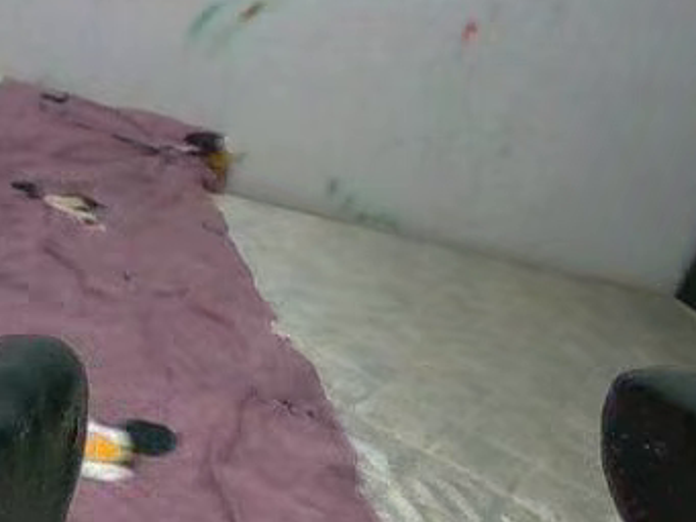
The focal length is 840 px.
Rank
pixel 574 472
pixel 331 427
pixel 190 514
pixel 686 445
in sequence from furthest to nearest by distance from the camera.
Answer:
pixel 574 472
pixel 331 427
pixel 190 514
pixel 686 445

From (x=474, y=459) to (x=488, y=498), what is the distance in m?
0.066

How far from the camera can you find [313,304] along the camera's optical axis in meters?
1.134

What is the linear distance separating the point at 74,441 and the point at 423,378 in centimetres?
96.2

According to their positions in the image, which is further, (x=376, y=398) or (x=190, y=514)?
(x=376, y=398)

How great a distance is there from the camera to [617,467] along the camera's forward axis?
10.0 centimetres

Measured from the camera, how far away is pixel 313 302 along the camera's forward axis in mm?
1142

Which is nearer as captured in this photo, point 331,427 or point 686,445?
point 686,445

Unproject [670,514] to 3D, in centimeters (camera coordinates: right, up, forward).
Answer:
(3.4, -2.7, 8.8)

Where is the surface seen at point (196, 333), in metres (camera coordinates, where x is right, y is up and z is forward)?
(-0.165, -0.079, 0.888)

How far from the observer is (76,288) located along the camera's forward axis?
0.881m

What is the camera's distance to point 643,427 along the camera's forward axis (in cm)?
9.6

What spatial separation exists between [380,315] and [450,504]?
43.1 centimetres

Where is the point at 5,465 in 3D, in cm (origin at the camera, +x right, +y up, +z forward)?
(-3.0, -1.8, 6.9)

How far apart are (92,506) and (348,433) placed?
12.78 inches

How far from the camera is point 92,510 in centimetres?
58.1

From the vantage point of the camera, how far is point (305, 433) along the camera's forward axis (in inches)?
30.67

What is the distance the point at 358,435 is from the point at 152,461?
0.256 metres

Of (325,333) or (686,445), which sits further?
(325,333)

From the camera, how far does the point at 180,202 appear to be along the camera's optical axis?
4.075 feet

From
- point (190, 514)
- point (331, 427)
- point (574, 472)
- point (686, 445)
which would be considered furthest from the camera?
point (574, 472)

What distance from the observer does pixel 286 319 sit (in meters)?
1.056

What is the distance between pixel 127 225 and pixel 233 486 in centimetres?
52.4
